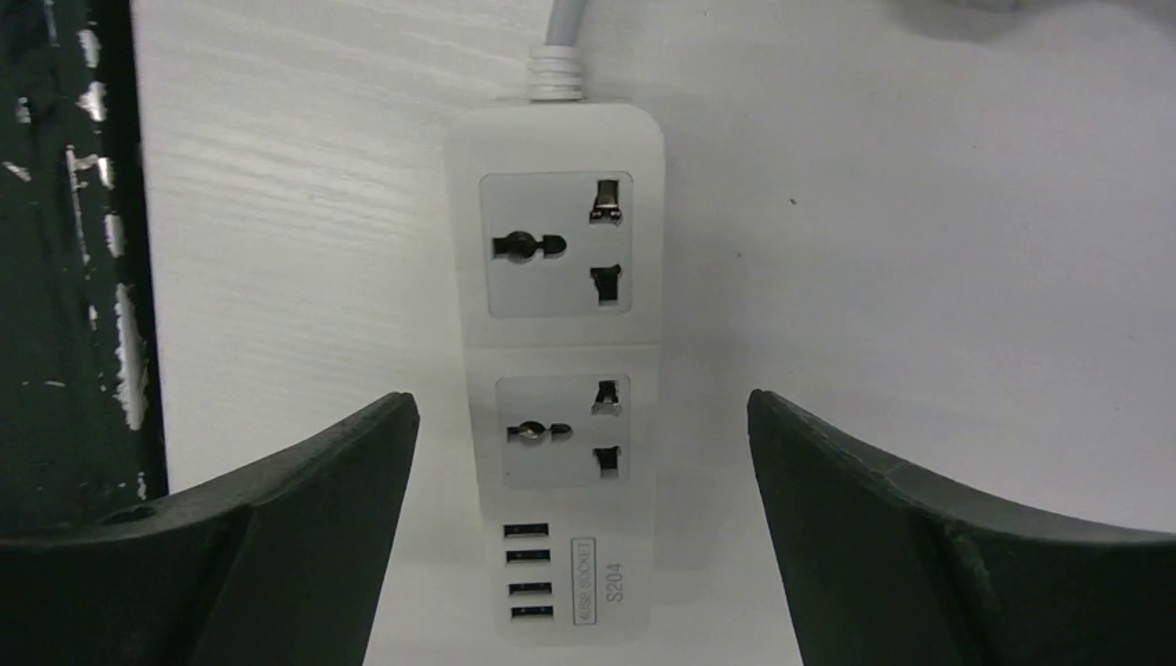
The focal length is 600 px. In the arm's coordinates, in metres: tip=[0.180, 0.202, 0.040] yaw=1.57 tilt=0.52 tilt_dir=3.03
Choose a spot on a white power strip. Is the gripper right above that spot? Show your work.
White power strip: pixel (552, 165)
Where the gripper would land: (577, 397)
Gap right in the picture ≈ -0.005 m
Gap up in the picture ≈ 0.057 m
Picture right, in the arm's axes = (cos(yaw), sin(yaw)) = (cos(1.57), sin(1.57)) = (0.001, 1.000)
Picture up, in the arm's axes = (-sin(yaw), cos(yaw)) = (-1.000, 0.001)
Move = gap right × picture right + gap up × picture up = -0.005 × (0.001, 1.000) + 0.057 × (-1.000, 0.001) = (-0.057, -0.005) m
New position = tip + move = (0.180, 0.202) + (-0.057, -0.005) = (0.123, 0.197) m
Length of the move = √((-0.057)² + (-0.005)²) = 0.057 m
Lined up (within 0.02 m)? 0.057 ≥ 0.02, so no
